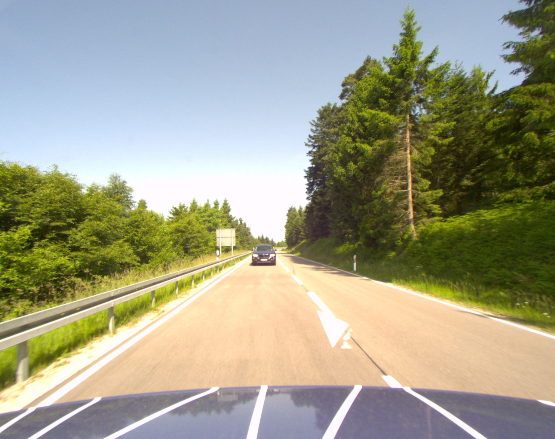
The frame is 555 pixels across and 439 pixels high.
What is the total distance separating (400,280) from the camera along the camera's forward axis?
12777 mm

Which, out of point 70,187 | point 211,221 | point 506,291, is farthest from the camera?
point 211,221

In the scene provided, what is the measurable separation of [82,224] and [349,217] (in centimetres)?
1980

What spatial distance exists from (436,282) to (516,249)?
3009mm

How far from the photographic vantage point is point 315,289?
35.2ft

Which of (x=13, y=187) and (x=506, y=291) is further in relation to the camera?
(x=13, y=187)

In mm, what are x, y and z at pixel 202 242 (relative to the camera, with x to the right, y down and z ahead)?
(-9522, 2948, 34307)

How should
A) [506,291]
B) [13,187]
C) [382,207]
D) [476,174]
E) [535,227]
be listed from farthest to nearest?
1. [476,174]
2. [382,207]
3. [13,187]
4. [535,227]
5. [506,291]

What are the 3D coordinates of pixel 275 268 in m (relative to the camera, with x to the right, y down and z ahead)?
(-0.26, 3.84, 21.19)

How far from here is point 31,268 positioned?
30.4ft

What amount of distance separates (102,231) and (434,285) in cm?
1523

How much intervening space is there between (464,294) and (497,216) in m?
6.40

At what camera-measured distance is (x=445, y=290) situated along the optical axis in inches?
448

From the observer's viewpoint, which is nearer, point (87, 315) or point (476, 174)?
point (87, 315)

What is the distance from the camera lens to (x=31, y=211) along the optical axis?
11506 mm

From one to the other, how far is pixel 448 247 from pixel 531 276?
15.8ft

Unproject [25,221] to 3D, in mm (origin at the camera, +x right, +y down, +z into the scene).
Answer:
(-10398, 95, 10972)

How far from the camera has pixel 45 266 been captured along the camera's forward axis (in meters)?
9.46

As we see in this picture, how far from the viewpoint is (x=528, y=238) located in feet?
34.1

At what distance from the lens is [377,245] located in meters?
21.1

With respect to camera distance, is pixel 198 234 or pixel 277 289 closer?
pixel 277 289

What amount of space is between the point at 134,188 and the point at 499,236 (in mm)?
24207

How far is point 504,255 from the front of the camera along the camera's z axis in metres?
10.3
